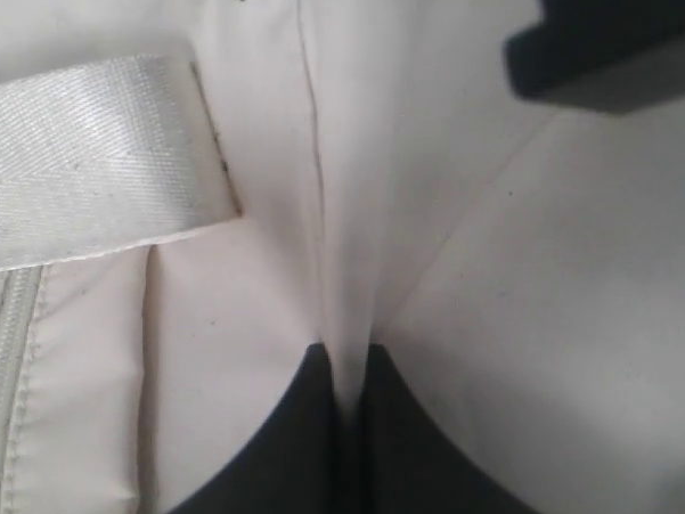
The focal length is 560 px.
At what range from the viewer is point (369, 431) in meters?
0.086

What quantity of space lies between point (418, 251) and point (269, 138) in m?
0.051

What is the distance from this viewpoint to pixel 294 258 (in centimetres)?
14.4

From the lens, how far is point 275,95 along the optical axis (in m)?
0.155

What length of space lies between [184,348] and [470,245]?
3.02 inches

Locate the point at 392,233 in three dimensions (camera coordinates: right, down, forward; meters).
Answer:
(0.013, -0.006, 0.143)

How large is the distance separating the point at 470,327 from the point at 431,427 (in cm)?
5.3

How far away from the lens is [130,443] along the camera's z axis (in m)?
0.137

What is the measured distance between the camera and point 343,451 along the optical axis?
0.102 m

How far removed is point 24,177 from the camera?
0.141 m

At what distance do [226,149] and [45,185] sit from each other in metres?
0.046

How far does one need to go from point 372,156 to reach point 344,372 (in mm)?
64

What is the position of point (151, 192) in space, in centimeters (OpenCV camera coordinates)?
(-4.9, -1.7, 14.2)

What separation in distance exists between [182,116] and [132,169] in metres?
0.020

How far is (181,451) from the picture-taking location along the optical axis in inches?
5.37

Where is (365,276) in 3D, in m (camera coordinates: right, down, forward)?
(0.006, 0.005, 0.139)

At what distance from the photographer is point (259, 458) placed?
76mm

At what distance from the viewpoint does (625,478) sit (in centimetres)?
12.5
